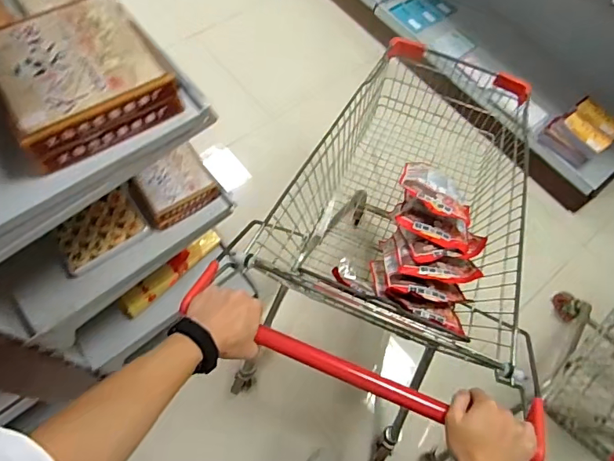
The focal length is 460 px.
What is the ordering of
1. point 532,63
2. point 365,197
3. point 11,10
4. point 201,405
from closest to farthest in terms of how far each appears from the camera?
point 11,10
point 365,197
point 201,405
point 532,63

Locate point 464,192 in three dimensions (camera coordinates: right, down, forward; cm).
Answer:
(44.5, -10.8, 129.2)

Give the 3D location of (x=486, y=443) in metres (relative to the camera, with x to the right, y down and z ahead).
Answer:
(0.214, 0.253, 0.558)

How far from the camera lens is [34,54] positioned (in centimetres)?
56.1

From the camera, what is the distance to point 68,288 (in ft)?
2.65

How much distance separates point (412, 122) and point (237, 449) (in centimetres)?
112.4

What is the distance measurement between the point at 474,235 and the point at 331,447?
0.82 metres

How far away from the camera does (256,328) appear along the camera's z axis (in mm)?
622

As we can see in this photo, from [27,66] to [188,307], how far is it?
0.35 m

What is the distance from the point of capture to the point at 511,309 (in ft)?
2.62

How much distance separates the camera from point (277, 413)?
1.51 metres

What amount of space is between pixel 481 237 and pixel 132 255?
2.472ft

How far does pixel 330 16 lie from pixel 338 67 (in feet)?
0.74

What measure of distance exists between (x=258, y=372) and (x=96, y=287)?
0.81 meters

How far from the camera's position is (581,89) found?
2.03 meters

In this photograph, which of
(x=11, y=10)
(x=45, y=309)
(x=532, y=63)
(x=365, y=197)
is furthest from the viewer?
(x=532, y=63)

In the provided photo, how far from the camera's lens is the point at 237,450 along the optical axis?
4.809ft

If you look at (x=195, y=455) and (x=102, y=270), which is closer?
(x=102, y=270)

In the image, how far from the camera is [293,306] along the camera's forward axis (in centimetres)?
175.4

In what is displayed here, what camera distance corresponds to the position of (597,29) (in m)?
1.87

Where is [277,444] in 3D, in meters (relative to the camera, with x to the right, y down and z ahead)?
(-0.092, 0.668, 1.491)

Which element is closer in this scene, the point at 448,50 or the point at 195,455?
the point at 195,455

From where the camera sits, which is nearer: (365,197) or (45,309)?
(45,309)
